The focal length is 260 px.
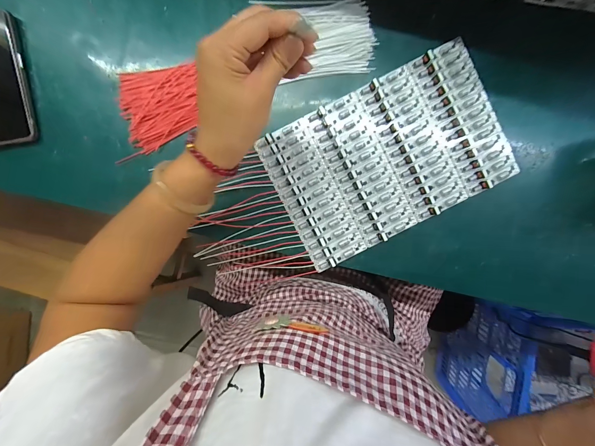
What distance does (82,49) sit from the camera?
13.35 inches

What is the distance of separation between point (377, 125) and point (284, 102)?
0.407ft

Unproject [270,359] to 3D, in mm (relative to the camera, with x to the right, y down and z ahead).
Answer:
(-21, 109, 210)

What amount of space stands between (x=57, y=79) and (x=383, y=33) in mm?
425

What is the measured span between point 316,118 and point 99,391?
347 millimetres

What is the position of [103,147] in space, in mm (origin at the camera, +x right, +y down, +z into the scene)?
(-255, -100, 347)

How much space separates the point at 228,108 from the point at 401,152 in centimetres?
23.6

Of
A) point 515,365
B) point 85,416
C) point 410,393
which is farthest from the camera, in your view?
point 515,365

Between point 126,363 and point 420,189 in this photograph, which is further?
point 420,189

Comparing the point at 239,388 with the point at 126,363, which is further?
the point at 126,363

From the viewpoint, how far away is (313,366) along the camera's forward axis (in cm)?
21.5

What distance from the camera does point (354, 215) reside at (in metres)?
0.35

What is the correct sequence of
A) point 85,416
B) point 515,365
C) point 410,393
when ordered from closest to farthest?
point 85,416
point 410,393
point 515,365

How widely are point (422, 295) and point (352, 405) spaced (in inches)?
13.21

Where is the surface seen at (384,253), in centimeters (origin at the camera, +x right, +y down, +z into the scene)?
(11.8, 4.1, 35.9)

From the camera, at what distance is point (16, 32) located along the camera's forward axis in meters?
0.33

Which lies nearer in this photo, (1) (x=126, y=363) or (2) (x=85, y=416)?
(2) (x=85, y=416)

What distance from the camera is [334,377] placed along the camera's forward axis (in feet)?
0.69

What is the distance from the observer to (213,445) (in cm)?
16.7

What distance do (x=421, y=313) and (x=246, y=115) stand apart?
1.520ft

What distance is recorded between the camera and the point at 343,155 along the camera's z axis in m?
0.34

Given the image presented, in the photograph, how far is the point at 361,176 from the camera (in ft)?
1.14

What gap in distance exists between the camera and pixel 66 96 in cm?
34.5
